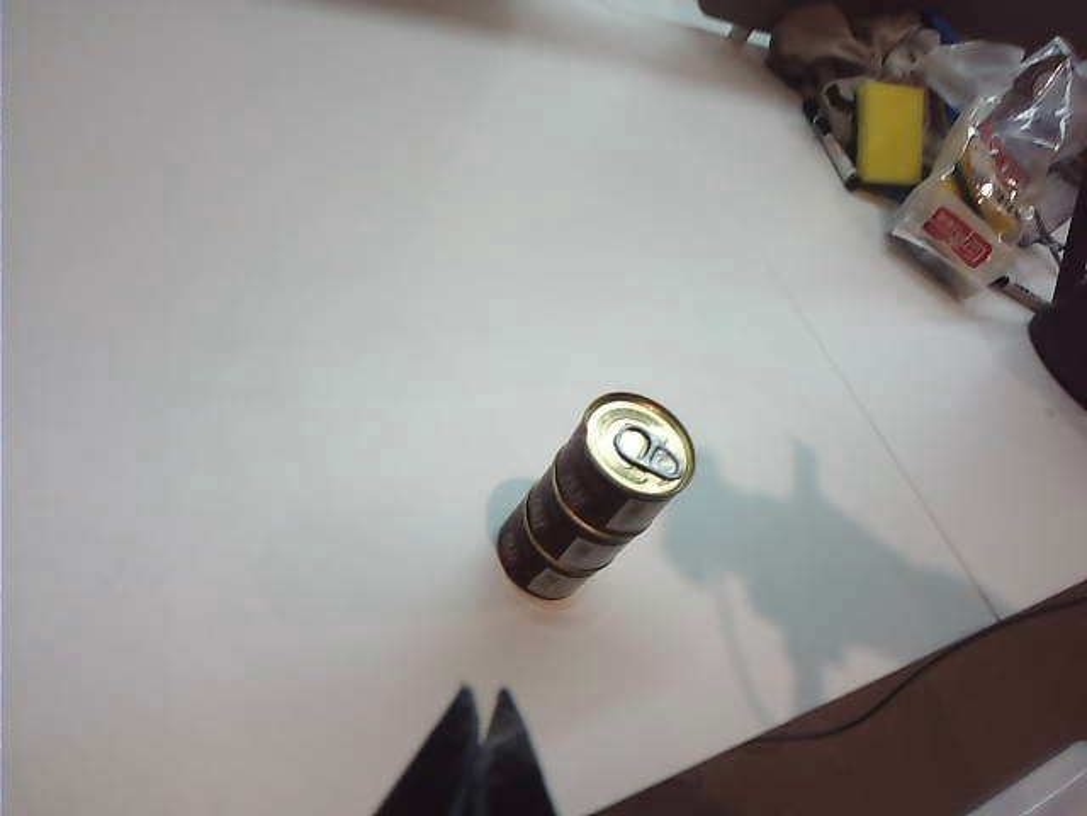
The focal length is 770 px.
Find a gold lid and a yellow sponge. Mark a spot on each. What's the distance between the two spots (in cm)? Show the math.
Gold lid: at (636, 441), depth: about 33.0 cm
Yellow sponge: at (889, 109), depth: about 84.1 cm
Difference in the image plane: about 47.0 cm
Depth difference = 84.1 - 33.0 = 51.1 cm
Straight-line distance = sqrt(difference in the image plane^2 + depth difference^2) = sqrt(47.0^2 + 51.1^2) = 69.4 cm
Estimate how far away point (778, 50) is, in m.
0.93
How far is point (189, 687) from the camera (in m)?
0.30
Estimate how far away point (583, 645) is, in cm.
38.5
